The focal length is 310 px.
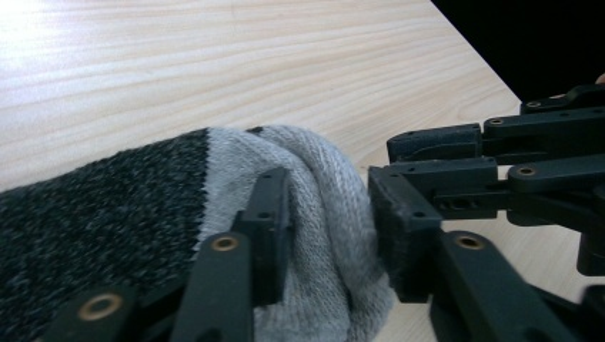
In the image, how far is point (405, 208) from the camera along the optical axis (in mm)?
76

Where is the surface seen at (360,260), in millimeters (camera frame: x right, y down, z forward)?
(17, 26, 90)

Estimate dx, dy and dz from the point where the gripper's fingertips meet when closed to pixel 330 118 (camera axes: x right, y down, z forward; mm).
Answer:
(12, -48, 126)

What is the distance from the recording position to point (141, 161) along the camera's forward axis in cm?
14.3

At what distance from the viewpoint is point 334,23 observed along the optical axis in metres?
0.298

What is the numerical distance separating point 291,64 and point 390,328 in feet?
0.655

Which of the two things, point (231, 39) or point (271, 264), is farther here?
point (231, 39)

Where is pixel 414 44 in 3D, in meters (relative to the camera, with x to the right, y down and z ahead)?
(0.124, -0.140, 0.341)

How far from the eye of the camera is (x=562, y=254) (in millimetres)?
269

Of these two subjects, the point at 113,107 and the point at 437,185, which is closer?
the point at 437,185

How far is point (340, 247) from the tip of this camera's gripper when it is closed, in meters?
0.027

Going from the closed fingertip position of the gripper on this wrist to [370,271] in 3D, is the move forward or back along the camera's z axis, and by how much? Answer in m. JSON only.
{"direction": "back", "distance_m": 0.022}

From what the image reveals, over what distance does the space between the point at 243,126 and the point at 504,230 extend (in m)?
0.229

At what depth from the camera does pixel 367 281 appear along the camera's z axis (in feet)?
0.302

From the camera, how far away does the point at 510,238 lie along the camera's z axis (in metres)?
0.254

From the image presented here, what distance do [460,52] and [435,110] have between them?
0.433 ft

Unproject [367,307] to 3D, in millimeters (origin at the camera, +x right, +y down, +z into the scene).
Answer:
(20, 42, 95)

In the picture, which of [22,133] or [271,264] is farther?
[22,133]

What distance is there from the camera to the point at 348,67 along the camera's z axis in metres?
0.277

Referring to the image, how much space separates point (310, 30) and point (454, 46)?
20.6cm

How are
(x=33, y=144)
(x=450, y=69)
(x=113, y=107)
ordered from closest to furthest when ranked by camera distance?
(x=33, y=144)
(x=113, y=107)
(x=450, y=69)

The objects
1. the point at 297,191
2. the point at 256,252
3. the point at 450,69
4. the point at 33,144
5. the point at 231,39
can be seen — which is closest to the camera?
the point at 256,252

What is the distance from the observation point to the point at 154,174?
0.443ft

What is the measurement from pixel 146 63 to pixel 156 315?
0.588 feet

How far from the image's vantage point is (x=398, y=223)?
75 millimetres

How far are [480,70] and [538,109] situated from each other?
276mm

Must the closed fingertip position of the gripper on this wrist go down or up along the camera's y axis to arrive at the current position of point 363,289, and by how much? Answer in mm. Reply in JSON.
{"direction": "down", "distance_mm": 28}
